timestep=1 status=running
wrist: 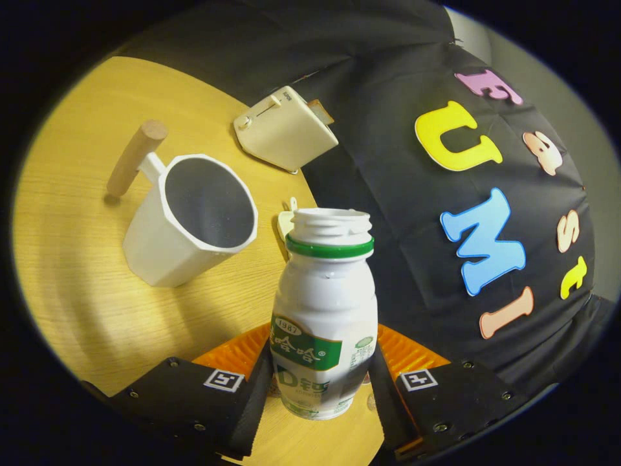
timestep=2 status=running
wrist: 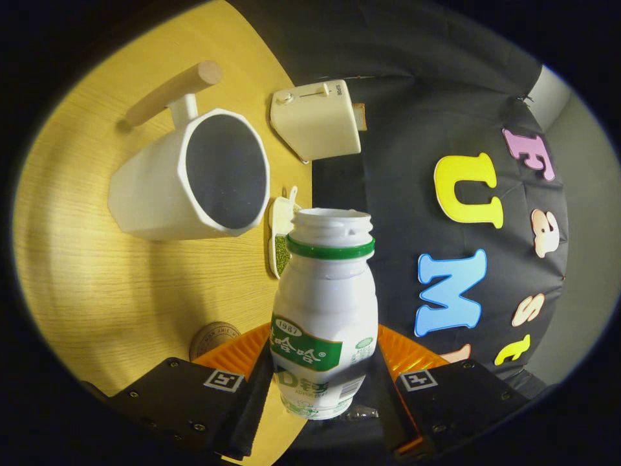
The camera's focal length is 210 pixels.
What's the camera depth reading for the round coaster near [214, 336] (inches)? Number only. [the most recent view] 7.5
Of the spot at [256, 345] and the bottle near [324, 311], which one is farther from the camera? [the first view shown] spot at [256, 345]
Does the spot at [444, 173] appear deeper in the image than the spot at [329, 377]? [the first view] yes
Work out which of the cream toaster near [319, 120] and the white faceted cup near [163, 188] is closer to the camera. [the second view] white faceted cup
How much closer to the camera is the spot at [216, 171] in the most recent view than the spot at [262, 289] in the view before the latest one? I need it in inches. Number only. 5.3
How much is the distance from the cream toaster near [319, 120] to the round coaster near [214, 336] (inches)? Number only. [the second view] 17.2
